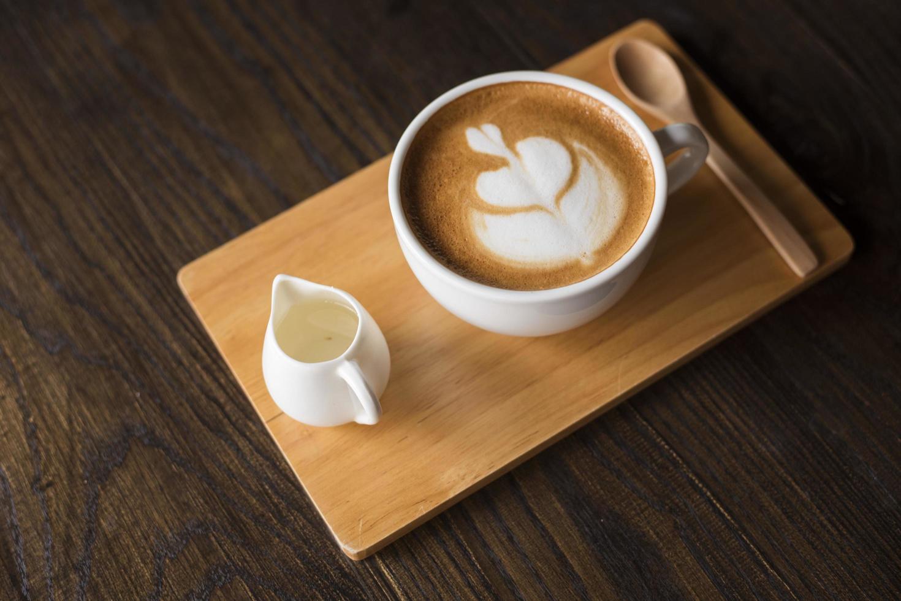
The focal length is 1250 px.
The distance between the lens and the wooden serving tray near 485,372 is 50.6 cm.
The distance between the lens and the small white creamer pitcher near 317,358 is 48.8 cm.
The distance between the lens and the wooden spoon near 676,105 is 56.3 cm.
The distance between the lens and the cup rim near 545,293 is 46.2 cm.
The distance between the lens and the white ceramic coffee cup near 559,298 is 46.1 cm.
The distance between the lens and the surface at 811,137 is 58.3 cm.
